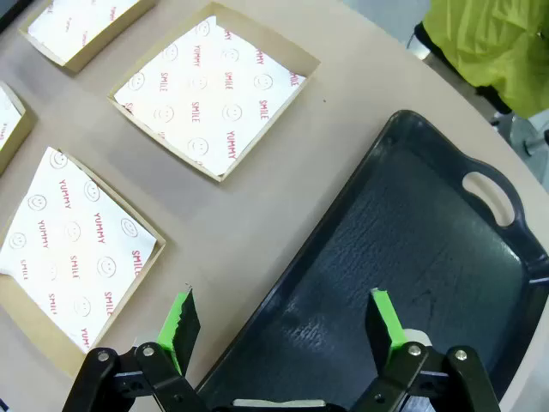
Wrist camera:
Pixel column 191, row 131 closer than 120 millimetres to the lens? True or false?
false

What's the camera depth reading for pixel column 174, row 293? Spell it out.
two hundred thirty-seven millimetres

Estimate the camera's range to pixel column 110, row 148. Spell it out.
two hundred forty-nine millimetres

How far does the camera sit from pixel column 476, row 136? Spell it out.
three hundred six millimetres

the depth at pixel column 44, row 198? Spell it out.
two hundred eleven millimetres

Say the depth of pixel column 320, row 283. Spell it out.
two hundred forty-eight millimetres

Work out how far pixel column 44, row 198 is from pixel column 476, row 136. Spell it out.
four hundred forty-nine millimetres

